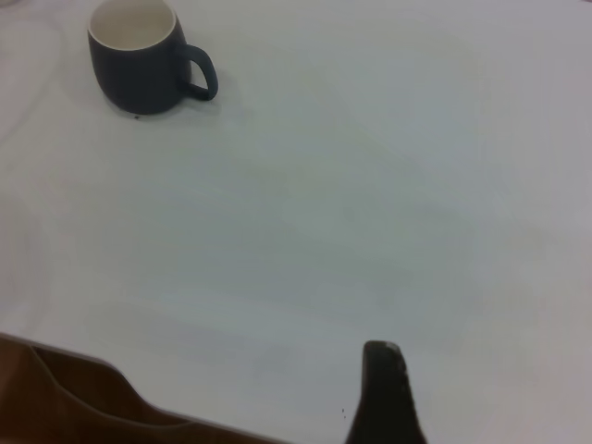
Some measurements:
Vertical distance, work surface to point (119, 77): 2.2 inches
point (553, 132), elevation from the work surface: 0.0 inches
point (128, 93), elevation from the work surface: 1.4 inches
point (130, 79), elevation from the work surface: 2.1 inches
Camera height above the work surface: 17.9 inches
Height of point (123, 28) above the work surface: 2.4 inches
